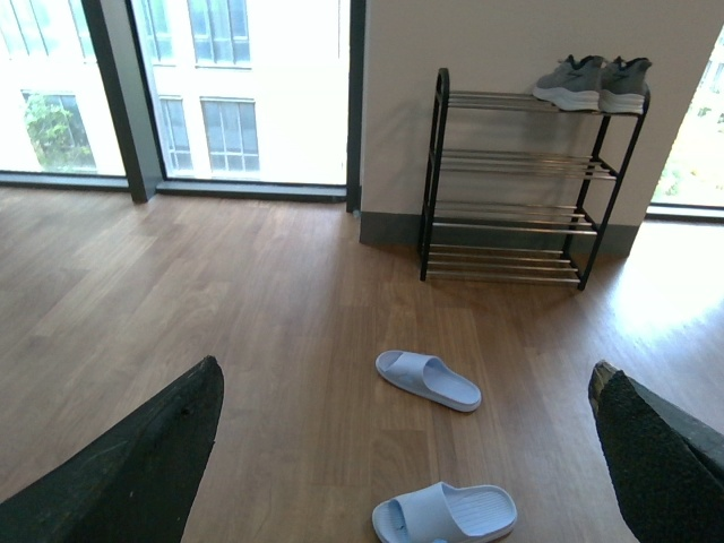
the pale blue slipper seen at (x=423, y=376) aperture needed = 0.08 meters.
the pale blue slipper seen at (x=423, y=376) longest visible dimension = 0.20 meters.
the pale blue slipper seen at (x=423, y=376)/the sneaker seen at (x=571, y=87) closer to camera = The pale blue slipper.
